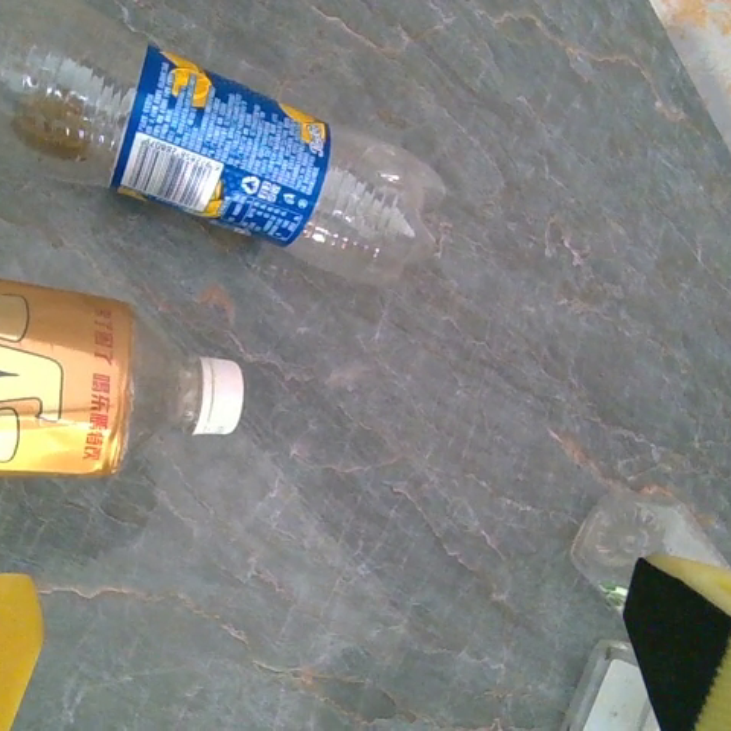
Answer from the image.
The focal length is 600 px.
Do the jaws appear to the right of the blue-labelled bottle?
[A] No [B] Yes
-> [B] Yes
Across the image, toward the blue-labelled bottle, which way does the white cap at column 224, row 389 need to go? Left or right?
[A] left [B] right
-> [A] left
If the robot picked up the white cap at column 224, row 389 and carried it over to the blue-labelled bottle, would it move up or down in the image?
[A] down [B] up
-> [B] up
